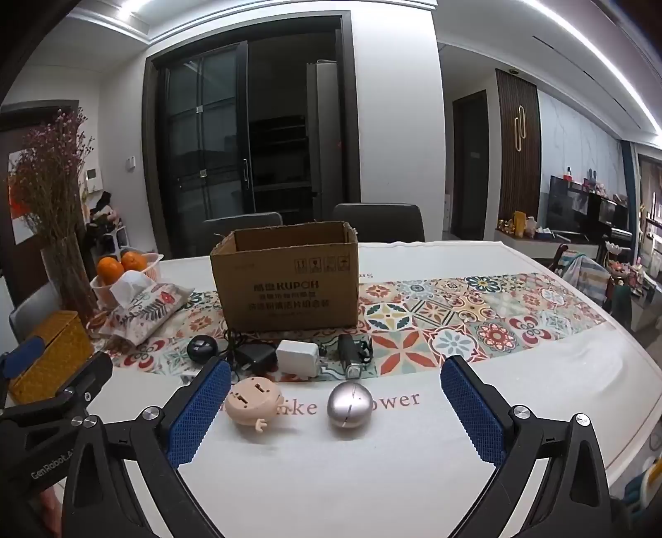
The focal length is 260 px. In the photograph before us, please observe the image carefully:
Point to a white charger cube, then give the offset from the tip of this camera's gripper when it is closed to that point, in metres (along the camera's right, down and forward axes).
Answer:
(298, 356), offset (-0.048, 0.057, 0.191)

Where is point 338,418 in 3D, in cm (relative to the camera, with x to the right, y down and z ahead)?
(0.4, 14.3, 24.8)

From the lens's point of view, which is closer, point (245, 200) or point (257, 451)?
point (257, 451)

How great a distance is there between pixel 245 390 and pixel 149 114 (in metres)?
2.09

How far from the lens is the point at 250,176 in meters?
1.57

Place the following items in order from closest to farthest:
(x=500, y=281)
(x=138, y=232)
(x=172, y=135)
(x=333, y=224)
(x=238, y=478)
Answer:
(x=238, y=478), (x=333, y=224), (x=500, y=281), (x=172, y=135), (x=138, y=232)

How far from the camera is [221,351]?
38.4 centimetres

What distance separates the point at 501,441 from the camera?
0.06 m

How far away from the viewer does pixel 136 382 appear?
29.9 cm

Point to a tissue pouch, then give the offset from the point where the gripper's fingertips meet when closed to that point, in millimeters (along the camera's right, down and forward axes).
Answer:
(145, 311), offset (-379, 15, 274)

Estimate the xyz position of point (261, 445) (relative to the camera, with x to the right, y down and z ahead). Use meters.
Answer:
(-0.082, 0.180, 0.236)

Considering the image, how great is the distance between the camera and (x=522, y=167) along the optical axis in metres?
2.08

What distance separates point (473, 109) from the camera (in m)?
2.38

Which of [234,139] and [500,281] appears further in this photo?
[234,139]

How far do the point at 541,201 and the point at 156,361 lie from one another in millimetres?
3605

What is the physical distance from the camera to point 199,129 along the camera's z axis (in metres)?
1.38

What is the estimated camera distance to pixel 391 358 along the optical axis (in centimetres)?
36.0

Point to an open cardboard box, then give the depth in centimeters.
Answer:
[286, 282], 38.4 centimeters

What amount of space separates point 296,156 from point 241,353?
1800 mm

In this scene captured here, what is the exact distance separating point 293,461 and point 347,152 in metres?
1.63

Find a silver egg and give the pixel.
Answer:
(348,405)

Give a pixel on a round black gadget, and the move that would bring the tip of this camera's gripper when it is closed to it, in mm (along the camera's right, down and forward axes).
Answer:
(202,349), offset (-209, 63, 222)

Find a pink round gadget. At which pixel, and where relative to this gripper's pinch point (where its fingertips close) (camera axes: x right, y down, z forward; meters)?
[253,400], offset (-0.092, 0.093, 0.125)
